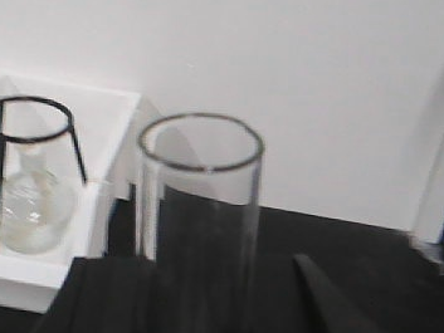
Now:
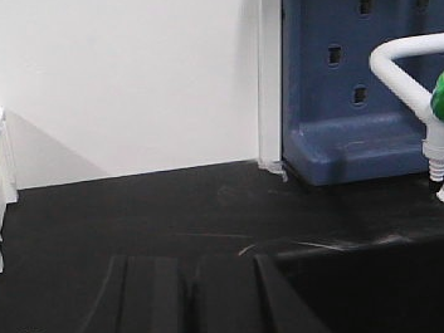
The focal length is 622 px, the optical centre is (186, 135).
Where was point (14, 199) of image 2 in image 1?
[127, 196]
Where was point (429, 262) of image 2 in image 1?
out of view
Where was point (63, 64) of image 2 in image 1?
[222, 67]
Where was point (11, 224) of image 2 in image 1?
[117, 227]
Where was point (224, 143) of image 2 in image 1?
[375, 204]
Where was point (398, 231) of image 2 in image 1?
out of view
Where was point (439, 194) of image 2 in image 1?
out of view
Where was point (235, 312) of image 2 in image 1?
on the gripper
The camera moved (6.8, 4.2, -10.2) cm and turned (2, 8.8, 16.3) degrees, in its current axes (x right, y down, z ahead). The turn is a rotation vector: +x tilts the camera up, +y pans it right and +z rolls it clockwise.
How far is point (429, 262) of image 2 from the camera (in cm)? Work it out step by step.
Same point in image 1: out of view, so can't triangulate
Estimated depth ≈ 64.6 cm
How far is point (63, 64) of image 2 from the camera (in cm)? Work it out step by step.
Same point in image 1: (222, 67)
Lens distortion: small
Without the rotation = (222, 67) rotated by (-2, -8.8, -16.3) degrees = (110, 95)
Shift in x = 110 − 63 = 47 px
Pixels from centre = 110 − 186 = -76 px
Depth = (focal length × move right − pixels from centre × move ahead) ÷ shift = (622 × 6.8 − (-76) × (-10.2)) ÷ 47 = (4229.6 − 775.2) ÷ 47 = 3454.4 ÷ 47 = 73.5 cm
